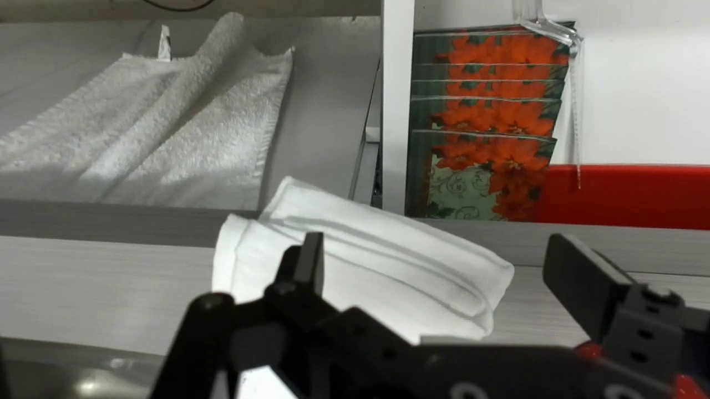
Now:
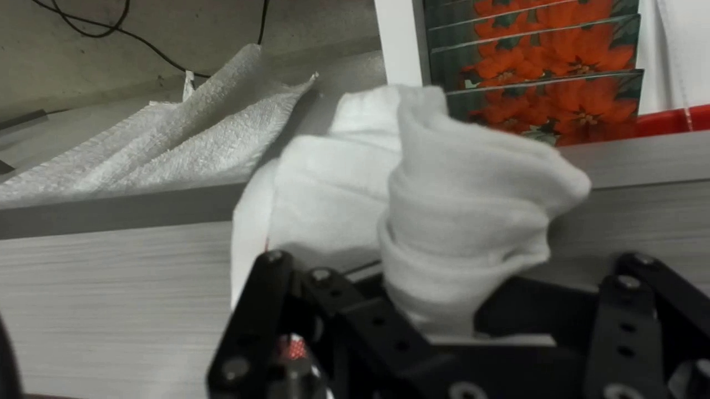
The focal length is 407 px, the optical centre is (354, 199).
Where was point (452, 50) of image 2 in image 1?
[427, 100]
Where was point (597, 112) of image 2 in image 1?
[521, 162]
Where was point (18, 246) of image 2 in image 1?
[92, 245]
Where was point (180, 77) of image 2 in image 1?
[134, 4]
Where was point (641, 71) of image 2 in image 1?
[555, 140]
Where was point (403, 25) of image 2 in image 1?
[399, 113]
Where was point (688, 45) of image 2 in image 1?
[589, 124]
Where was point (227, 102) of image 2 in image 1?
[214, 82]
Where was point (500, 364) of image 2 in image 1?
on the gripper
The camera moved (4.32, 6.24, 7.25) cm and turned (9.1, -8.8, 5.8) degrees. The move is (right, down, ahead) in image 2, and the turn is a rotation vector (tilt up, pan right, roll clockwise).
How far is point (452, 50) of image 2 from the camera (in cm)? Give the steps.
In image 1: (427, 100)
Lens distortion: small
Corrected for the turn = (427, 100) rotated by (-9.1, 8.8, -5.8) degrees = (483, 154)
Shift in y = 154 - 50 = 104 px
Pixels from centre = 154 - 199 = -45 px
Depth = (focal length · move down - pixels from centre · move ahead) / shift = (407 · 6.24 - (-45) · 7.25) / 104 = (2539.68 - (-326.25)) / 104 = 2865.93 / 104 = 27.6 cm
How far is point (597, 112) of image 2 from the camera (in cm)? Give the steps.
In image 1: (521, 162)
Lens distortion: small
Corrected for the turn = (521, 162) rotated by (-9.1, 8.8, -5.8) degrees = (597, 205)
Shift in y = 205 - 112 = 93 px
Pixels from centre = 205 - 199 = 6 px
Depth = (focal length · move down - pixels from centre · move ahead) / shift = (407 · 6.24 - 6 · 7.25) / 93 = (2539.68 - 43.5) / 93 = 2496.18 / 93 = 26.8 cm
